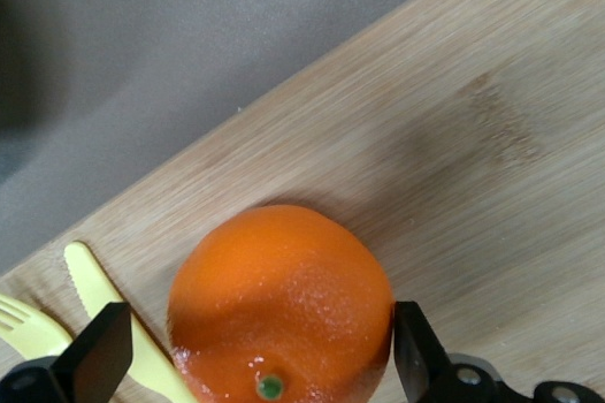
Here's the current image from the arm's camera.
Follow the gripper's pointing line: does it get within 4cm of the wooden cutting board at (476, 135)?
Nope.

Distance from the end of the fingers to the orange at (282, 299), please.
Around 40mm.

